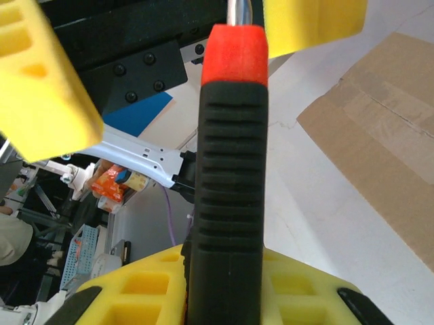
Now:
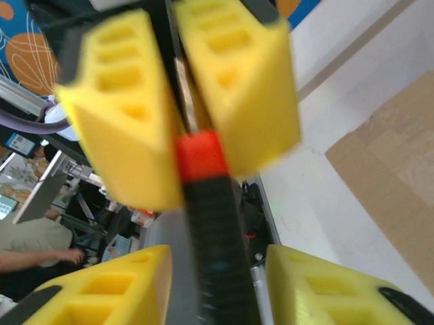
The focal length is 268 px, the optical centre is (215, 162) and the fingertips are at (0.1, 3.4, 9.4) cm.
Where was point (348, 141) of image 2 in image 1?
[319, 104]
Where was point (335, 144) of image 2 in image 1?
[306, 109]
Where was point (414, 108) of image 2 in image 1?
[381, 68]
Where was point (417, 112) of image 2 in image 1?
[384, 71]
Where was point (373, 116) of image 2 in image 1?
[342, 78]
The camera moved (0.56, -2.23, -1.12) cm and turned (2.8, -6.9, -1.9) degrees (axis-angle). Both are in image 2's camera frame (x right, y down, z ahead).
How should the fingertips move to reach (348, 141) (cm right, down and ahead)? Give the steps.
Same point in image 1: (319, 104)
Lens distortion: small
Without the rotation = (319, 104) rotated by (-2.8, 6.9, 1.9) degrees = (359, 119)
Parallax in y = 119 - 141 = -22 px
Pixels from centre = 119 - 162 = -43 px
Depth = (focal length · move down - pixels from centre · move ahead) / parallax = (268 · (-2.23) - (-43) · (-1.12)) / (-22) = (-597.64 - 48.16) / (-22) = -645.8 / (-22) = 29.4 cm
Right of the camera ≈ 14.8 cm
Down from the camera ≈ -2.4 cm
Offset = (right, down, depth) - fingertips = (14.8, -2.4, 29.4) - (0.1, 3.4, 9.4) = (14.7, -5.8, 20.0) cm
Would the fingertips close on that exact spot? no
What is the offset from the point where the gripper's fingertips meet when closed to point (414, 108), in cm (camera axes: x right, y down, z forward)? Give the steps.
Same point in image 1: (381, 68)
Lens distortion: small
Without the rotation = (381, 68) rotated by (-2.8, 6.9, 1.9) degrees = (429, 81)
Parallax in y = 81 - 108 = -27 px
Pixels from centre = 81 - 162 = -81 px
Depth = (focal length · move down - pixels from centre · move ahead) / parallax = (268 · (-2.23) - (-81) · (-1.12)) / (-27) = (-597.64 - 90.72) / (-27) = -688.36 / (-27) = 25.5 cm
Right of the camera ≈ 19.2 cm
Down from the camera ≈ -5.2 cm
Offset = (right, down, depth) - fingertips = (19.2, -5.2, 25.5) - (0.1, 3.4, 9.4) = (19.1, -8.6, 16.1) cm
Would the fingertips close on that exact spot? no
